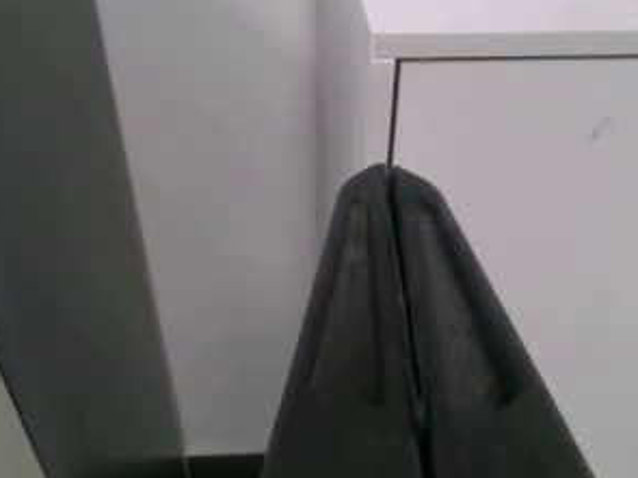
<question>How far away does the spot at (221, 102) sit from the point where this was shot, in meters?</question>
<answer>around 0.609 m</answer>
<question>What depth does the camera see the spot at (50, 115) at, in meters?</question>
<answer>around 0.444 m</answer>
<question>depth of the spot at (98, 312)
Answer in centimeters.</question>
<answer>around 53.6 cm</answer>
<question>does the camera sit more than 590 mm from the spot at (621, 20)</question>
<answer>no</answer>
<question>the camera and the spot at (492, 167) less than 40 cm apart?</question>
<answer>yes</answer>
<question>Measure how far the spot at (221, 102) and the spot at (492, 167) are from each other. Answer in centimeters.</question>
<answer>around 34.9 cm</answer>
